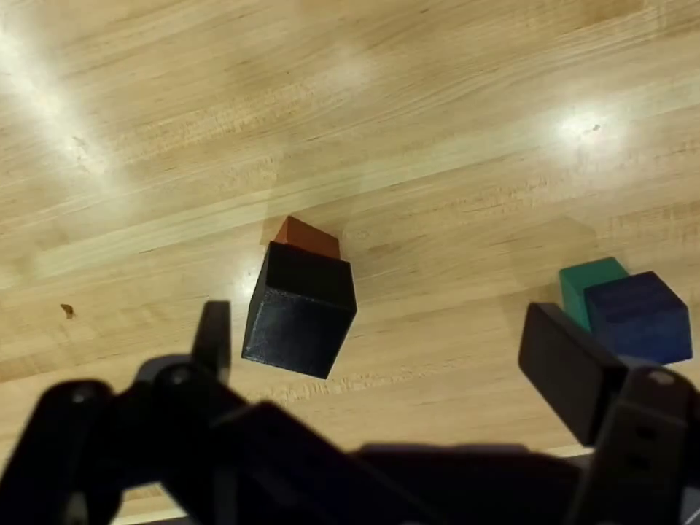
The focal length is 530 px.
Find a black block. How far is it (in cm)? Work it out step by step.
Position in the image: (303, 303)
Edges: (287, 368), (317, 254)
Apparent span = sqrt((317 - 287)**2 + (368 - 254)**2) = 118 px
Physical span ~ 8.9 cm
Depth = focal length * physical span / apparent span = 530 * 8.9 / 118 = 40.0 cm
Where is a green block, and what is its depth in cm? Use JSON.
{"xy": [598, 272], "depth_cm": 45.1}
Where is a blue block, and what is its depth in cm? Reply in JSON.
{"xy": [637, 312], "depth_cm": 38.8}
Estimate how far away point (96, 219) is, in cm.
47.7
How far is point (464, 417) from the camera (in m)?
0.561
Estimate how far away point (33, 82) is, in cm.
42.2
